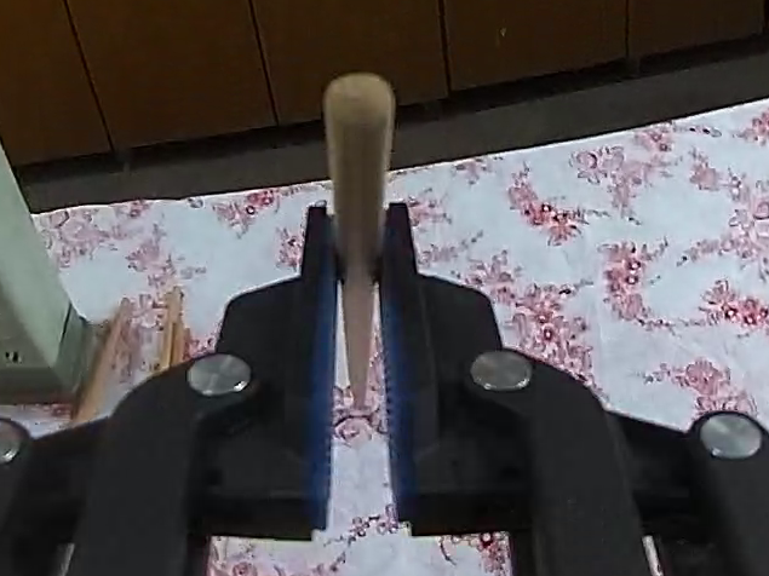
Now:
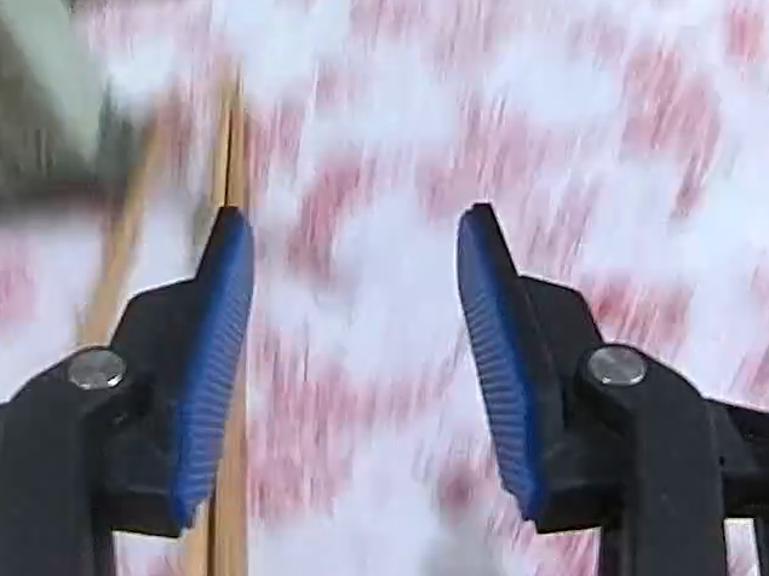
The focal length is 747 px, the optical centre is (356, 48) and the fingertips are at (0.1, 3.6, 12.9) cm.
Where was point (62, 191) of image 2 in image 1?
[27, 388]
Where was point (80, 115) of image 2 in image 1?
[45, 328]
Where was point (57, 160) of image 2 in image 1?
[23, 363]
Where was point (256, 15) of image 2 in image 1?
[200, 236]
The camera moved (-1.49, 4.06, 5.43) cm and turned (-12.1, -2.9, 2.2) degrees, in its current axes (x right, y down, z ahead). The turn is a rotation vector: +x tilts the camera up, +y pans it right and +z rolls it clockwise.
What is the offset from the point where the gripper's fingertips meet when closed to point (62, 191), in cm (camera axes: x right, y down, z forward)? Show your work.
Same point in image 1: (27, 388)
Lens distortion: too large to triangulate
Estimated depth ≈ 28.9 cm
Right of the camera ≈ -12.2 cm
Down from the camera ≈ 6.0 cm
Offset = (right, down, depth) − fingertips = (-12.2, 6.0, 28.9) − (0.1, 3.6, 12.9) = (-12.3, 2.4, 16.0) cm
Is that point where the fingertips would close? no
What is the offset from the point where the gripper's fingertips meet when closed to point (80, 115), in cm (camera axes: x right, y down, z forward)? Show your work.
Same point in image 1: (45, 328)
Lens distortion: too large to triangulate
Estimated depth ≈ 28.0 cm
Right of the camera ≈ -10.9 cm
Down from the camera ≈ 2.6 cm
Offset = (right, down, depth) − fingertips = (-10.9, 2.6, 28.0) − (0.1, 3.6, 12.9) = (-11.0, -1.0, 15.1) cm
Is that point where the fingertips would close? no
